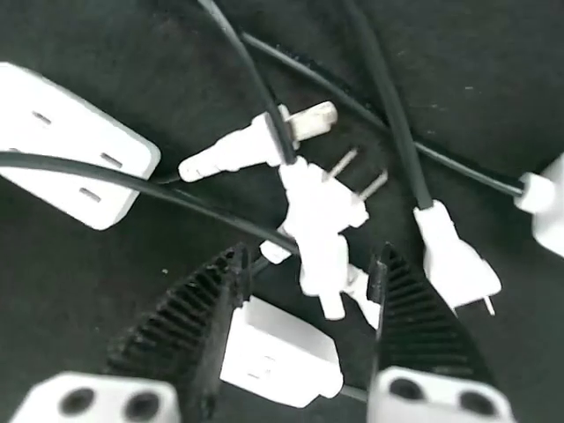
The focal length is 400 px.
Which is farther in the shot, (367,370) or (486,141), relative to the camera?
(367,370)

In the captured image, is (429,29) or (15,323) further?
(15,323)

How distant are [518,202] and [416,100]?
0.048 metres

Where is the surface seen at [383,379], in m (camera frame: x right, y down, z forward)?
(0.021, 0.033, 0.077)

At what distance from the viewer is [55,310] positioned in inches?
6.70

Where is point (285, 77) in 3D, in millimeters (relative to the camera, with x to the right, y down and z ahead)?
(3, -40, 126)

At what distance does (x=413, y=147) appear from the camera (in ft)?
0.435

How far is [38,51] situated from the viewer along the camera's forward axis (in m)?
0.123

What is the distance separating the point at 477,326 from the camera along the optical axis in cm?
17.0

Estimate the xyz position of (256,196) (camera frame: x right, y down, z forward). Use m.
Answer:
(-0.008, -0.003, 0.144)

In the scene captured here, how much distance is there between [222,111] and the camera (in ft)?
0.428

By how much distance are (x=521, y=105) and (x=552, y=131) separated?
0.60 inches

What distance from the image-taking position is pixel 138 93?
0.422 feet

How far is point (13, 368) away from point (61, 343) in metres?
0.032

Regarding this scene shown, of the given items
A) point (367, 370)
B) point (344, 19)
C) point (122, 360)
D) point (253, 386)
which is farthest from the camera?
point (367, 370)

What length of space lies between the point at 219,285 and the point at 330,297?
0.121ft

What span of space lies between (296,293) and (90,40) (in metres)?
0.115

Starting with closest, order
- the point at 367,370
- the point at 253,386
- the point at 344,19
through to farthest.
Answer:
the point at 344,19, the point at 253,386, the point at 367,370

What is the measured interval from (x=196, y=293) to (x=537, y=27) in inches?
4.92

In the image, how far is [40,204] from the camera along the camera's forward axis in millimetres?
147

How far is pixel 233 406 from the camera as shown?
0.644 ft

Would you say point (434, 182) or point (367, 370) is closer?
point (434, 182)

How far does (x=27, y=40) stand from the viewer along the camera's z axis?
0.399 ft
